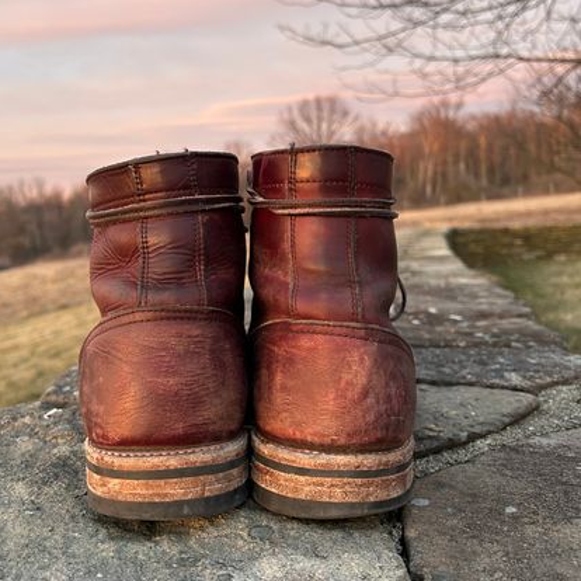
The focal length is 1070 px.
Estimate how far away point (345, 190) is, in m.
0.54
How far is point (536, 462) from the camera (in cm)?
58.0
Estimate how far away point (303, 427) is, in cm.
51.9
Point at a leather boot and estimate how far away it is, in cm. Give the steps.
Position in the image: (327, 337)
Opposite edges: (319, 146), (336, 517)
Apparent span = √((336 − 319)² + (517 − 146)²) = 371 px
Real span ≈ 18.5 cm
Depth = focal length × real span / apparent span = 1070 × 18.5 / 371 = 53.4 cm
